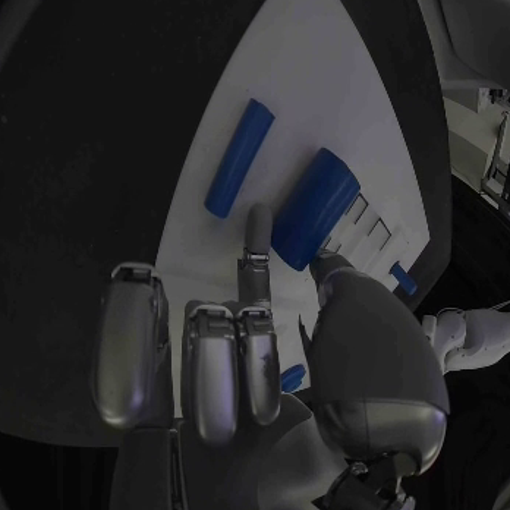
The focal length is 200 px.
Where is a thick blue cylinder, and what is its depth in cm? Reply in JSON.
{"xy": [257, 120], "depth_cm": 8.1}
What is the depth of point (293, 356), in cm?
28.1
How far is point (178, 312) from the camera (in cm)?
13.3
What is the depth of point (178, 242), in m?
0.11
